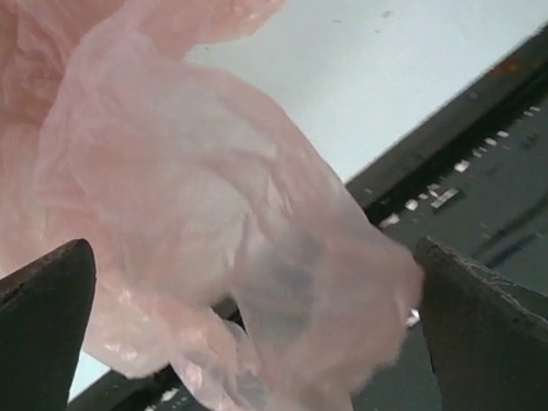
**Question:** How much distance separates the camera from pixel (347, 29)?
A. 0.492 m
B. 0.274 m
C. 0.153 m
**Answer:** B

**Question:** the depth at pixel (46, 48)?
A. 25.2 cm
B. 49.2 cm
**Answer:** A

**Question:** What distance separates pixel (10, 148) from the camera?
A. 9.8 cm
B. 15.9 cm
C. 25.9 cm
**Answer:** C

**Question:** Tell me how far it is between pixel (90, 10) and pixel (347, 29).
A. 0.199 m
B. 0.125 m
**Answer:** B

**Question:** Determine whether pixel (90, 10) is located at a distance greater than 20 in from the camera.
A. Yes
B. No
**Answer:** B

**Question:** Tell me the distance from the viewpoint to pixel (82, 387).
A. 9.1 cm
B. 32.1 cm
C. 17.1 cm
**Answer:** B

